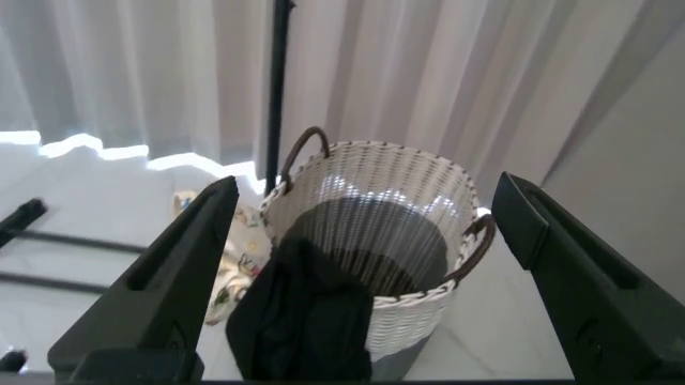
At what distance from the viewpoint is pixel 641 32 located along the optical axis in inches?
38.44

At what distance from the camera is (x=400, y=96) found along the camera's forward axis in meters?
1.113

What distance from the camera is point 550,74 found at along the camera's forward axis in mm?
1054

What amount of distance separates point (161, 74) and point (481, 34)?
1.029 metres

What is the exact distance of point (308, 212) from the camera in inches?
27.90

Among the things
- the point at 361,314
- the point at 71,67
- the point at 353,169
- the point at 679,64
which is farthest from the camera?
the point at 71,67

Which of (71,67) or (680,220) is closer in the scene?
(680,220)

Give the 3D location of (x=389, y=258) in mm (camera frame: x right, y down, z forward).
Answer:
(130, 174, 902)

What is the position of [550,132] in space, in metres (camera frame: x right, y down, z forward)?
(0.713, -0.200, 1.156)

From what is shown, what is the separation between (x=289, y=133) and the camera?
1232mm

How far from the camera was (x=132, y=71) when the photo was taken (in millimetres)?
1156

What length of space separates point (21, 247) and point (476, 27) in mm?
1366

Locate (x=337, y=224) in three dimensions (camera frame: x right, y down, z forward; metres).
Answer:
(-0.003, 0.077, 0.823)

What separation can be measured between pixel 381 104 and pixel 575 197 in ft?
2.329

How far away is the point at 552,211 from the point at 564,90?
115.6 cm

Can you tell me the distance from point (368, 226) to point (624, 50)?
3.049ft

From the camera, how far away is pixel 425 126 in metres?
1.179

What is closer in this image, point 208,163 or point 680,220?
point 680,220

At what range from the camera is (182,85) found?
1.188m

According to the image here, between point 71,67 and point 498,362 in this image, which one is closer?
point 498,362

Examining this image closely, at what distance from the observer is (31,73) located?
1.144 meters

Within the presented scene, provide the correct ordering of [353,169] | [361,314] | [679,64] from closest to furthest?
1. [361,314]
2. [353,169]
3. [679,64]

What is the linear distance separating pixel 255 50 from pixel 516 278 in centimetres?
115.6
